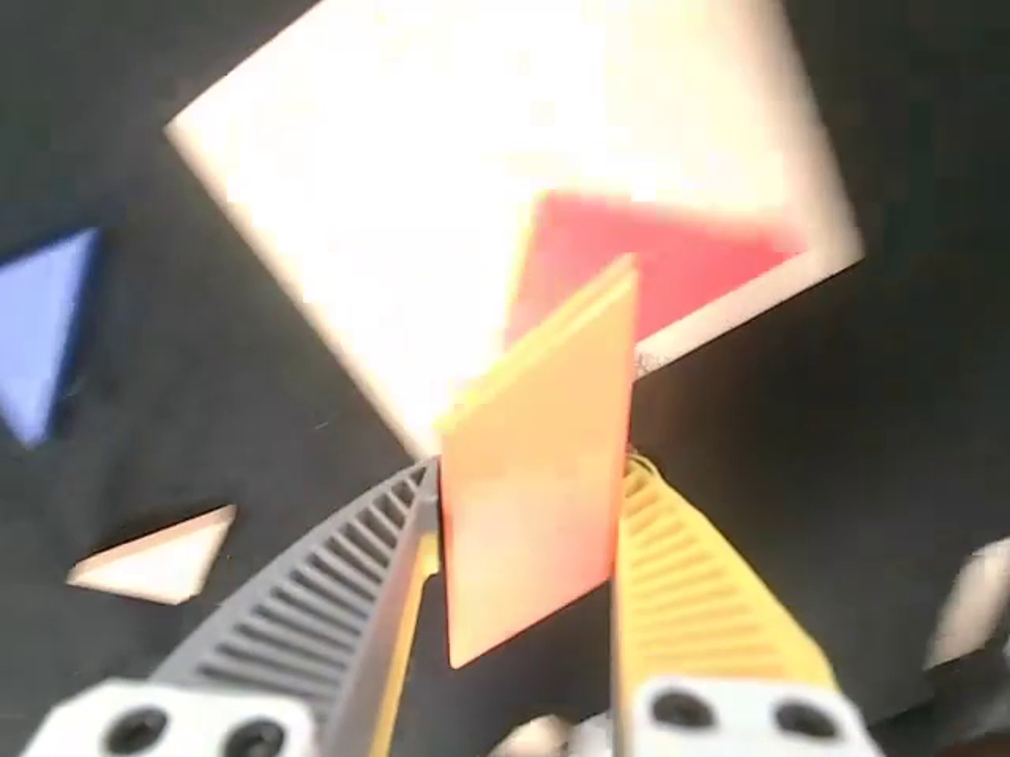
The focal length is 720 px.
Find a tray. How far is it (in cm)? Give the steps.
Location: (458, 158)
Endpoints: (270, 268), (797, 64)
Span in pixels = √((797 - 270)² + (268 - 64)²) = 565 px
Actual span ≈ 13.6 cm
Depth = focal length × actual span / span in pixels = 720 × 13.6 / 565 = 17.3 cm
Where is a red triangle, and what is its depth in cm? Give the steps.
Location: (671, 261)
Endpoints: (649, 337), (658, 213)
Span in pixels = √((658 - 649)² + (337 - 213)²) = 124 px
Actual span ≈ 3.4 cm
Depth = focal length × actual span / span in pixels = 720 × 3.4 / 124 = 19.7 cm
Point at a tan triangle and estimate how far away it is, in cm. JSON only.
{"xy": [153, 555], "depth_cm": 23.1}
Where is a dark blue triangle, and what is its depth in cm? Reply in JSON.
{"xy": [40, 324], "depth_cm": 18.3}
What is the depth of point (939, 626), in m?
0.248
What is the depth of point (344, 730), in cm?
7.7
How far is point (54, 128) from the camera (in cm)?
17.6
